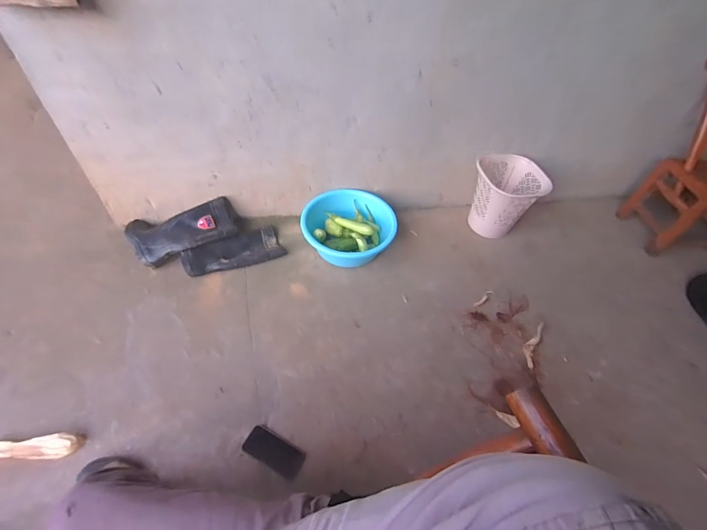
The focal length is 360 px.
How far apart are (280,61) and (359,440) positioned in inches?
44.29

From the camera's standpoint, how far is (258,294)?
128.1cm

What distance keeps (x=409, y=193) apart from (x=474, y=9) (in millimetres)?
672

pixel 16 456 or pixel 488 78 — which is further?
pixel 488 78

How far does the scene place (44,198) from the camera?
58.54 inches

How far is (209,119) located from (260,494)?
43.73 inches

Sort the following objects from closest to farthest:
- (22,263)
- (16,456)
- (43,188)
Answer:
(16,456)
(22,263)
(43,188)

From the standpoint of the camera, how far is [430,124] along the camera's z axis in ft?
4.375

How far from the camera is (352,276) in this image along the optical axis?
132.9 centimetres

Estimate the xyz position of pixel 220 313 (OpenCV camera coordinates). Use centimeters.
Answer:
(-45.3, 16.6, 122.0)

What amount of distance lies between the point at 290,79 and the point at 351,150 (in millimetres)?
350

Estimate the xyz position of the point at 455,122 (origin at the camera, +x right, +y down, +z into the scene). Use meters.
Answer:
(0.383, -0.532, 1.341)

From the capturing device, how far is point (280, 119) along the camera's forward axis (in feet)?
3.956

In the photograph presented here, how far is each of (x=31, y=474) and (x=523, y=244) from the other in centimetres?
171.2

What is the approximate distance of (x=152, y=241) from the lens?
4.273 feet

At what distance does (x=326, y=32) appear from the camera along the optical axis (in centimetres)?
102.7

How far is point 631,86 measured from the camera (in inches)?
54.80

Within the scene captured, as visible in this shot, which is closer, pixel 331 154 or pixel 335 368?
pixel 335 368

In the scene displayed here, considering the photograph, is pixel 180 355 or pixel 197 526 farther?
pixel 180 355

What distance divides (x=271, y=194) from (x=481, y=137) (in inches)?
33.83

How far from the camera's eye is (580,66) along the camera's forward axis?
1.259 m

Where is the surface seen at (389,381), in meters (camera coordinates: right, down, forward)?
(0.112, 0.361, 1.109)

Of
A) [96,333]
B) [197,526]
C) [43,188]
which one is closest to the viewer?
[197,526]
